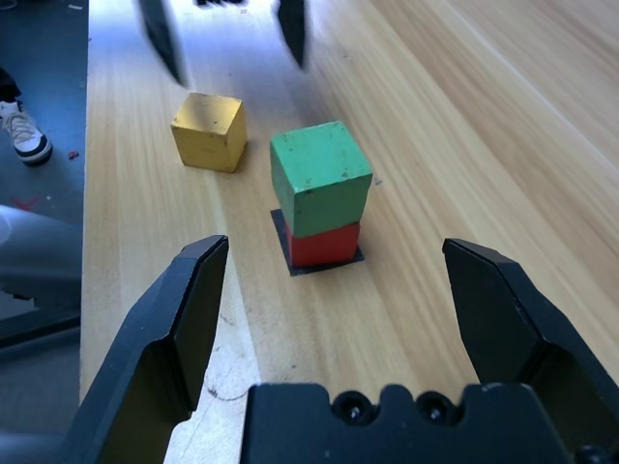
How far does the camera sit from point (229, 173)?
0.277 meters

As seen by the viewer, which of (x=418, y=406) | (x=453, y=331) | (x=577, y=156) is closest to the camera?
(x=418, y=406)

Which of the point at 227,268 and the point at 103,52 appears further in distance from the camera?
the point at 103,52

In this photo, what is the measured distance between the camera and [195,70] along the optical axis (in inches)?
13.52

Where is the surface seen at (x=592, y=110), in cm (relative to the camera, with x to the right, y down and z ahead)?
(25.4, -10.7, 33.2)

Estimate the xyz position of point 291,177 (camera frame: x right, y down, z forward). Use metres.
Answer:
(-0.006, -0.026, 0.182)

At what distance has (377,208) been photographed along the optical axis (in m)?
0.265

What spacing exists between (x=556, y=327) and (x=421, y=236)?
17.3 centimetres

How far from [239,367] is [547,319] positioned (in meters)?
0.156

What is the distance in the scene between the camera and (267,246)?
24.4cm

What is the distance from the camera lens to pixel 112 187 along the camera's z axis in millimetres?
264

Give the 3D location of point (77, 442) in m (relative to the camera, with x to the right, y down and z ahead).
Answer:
(-0.035, 0.033, 0.059)

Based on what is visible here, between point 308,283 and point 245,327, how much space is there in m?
0.045

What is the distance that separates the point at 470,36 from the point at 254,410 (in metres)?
0.454

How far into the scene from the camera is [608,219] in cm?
26.0

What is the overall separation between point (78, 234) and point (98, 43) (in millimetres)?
234

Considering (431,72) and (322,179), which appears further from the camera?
(431,72)

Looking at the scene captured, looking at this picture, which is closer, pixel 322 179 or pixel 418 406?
pixel 418 406

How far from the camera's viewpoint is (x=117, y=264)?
0.231 metres

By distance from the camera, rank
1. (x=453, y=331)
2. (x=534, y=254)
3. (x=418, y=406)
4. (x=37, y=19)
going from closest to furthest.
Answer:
(x=418, y=406)
(x=453, y=331)
(x=534, y=254)
(x=37, y=19)

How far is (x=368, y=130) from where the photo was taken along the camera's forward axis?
310 mm

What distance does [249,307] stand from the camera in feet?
0.719

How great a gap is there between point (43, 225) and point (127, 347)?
1.497 ft
